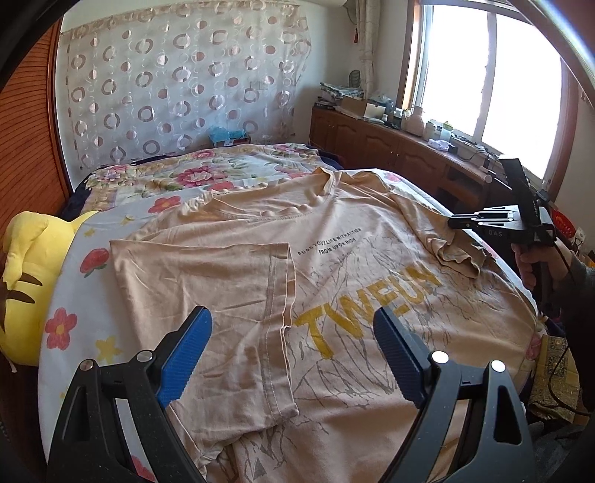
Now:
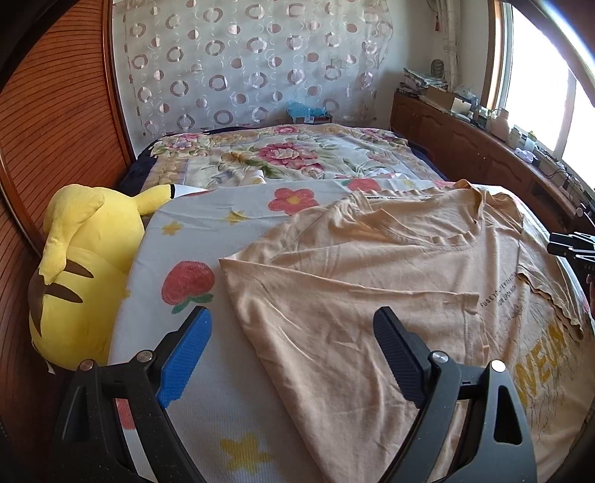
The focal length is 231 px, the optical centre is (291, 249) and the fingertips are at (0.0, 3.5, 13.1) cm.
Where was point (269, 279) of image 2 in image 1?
[133, 248]
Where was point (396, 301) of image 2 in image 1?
[210, 253]
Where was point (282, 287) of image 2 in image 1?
[140, 251]
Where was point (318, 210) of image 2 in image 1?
[175, 207]
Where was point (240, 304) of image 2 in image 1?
[115, 263]
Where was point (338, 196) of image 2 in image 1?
[194, 196]
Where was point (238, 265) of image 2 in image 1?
[118, 242]
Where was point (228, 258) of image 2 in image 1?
[114, 240]
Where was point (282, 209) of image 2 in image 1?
[156, 211]
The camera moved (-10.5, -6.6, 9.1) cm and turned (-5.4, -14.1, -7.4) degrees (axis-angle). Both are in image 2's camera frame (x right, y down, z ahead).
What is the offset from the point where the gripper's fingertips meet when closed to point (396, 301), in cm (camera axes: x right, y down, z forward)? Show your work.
Match in image 1: (210, 253)
Lens distortion: too large to triangulate
Depth by eye ≈ 16.0 cm
Right of the camera ≈ 8.0 cm
Down from the camera ≈ 3.9 cm
Offset = (right, down, depth) − fingertips = (8.0, 3.9, 16.0) − (0.0, 3.5, 13.1) = (8.0, 0.4, 2.9) cm
Is that point where the fingertips would close? no
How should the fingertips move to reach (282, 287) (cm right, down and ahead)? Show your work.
Match in image 1: (140, 251)
Lens distortion: significant, but it mostly cancels in the depth
Corrected for the turn = (140, 251) rotated by (5.4, 14.1, 7.4) degrees = (212, 216)
Parallax in y = 216 − 287 = -71 px
Pixels from centre = 216 − 249 = -33 px
Depth = (focal length × move down − pixels from centre × move ahead) ÷ parallax = (231 × (-6.6) − (-33) × 9.1) ÷ (-71) = (-1524.6 − (-300.3)) ÷ (-71) = -1224.3 ÷ (-71) = 17.2 cm
Right of the camera = (x − centre x) × depth ÷ focal length = (282 − 291) × 17.2 ÷ 231 = -0.7 cm
Down from the camera = (y − centre y) × depth ÷ focal length = (287 − 249) × 17.2 ÷ 231 = 2.8 cm
Offset = (right, down, depth) − fingertips = (-0.7, 2.8, 17.2) − (0.0, 3.5, 13.1) = (-0.7, -0.7, 4.1) cm
Is that point where the fingertips would close? no
